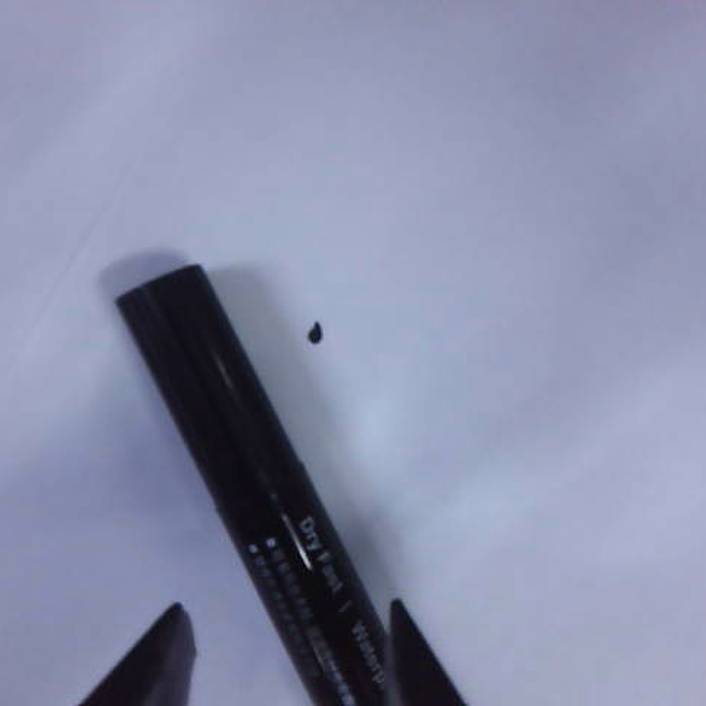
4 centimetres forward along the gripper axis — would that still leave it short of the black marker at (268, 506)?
No.
